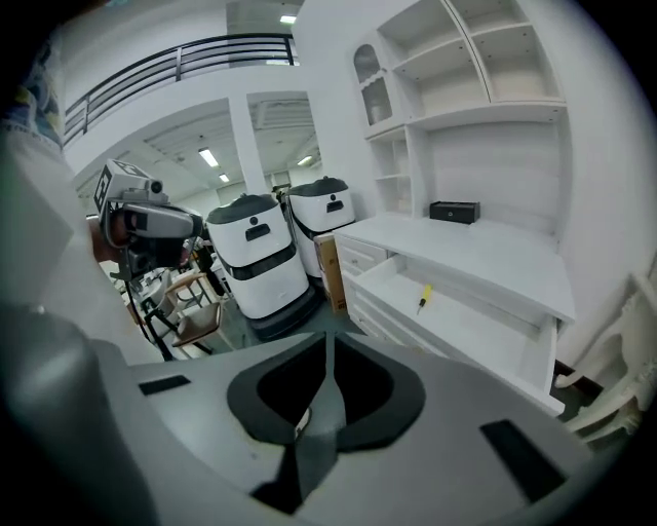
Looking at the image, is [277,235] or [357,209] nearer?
[277,235]

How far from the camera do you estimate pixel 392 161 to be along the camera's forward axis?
89.2cm

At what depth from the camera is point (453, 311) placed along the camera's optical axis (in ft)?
1.19

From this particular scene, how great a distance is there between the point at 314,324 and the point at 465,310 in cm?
105.1

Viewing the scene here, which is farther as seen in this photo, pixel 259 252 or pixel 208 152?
pixel 208 152

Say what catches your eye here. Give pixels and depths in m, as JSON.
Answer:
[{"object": "yellow screwdriver", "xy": [423, 300], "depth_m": 0.417}]

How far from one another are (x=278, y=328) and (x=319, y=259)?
23.60 inches

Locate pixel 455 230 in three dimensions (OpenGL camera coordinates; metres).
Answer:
(0.526, 0.123, -0.539)

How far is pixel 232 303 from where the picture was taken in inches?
65.05

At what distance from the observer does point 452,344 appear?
0.20 meters

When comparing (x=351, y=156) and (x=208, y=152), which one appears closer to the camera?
(x=351, y=156)

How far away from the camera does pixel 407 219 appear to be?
2.563 ft

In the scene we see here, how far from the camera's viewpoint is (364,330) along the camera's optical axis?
3.260 feet

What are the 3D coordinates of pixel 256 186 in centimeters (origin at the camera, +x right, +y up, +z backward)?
(-81.4, 81.2, -152.2)

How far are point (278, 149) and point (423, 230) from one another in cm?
504.9

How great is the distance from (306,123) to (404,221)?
3.18 meters

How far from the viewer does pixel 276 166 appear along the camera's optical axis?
164.54 inches

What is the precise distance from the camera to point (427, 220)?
71.0cm
